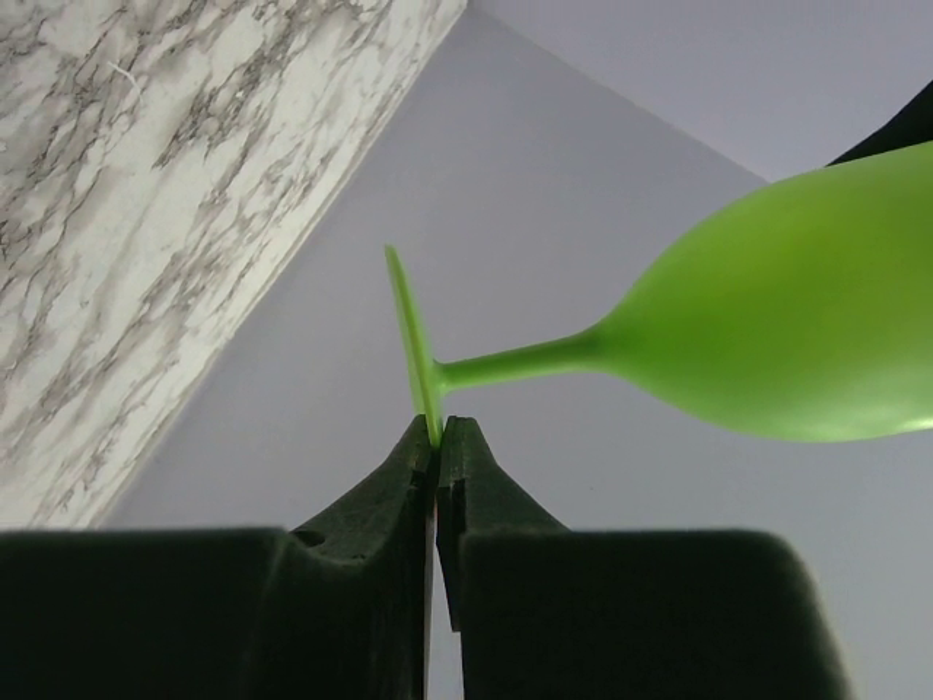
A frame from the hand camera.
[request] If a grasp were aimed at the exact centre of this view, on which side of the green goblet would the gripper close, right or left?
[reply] left
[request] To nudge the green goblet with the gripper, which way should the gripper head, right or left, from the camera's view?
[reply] right
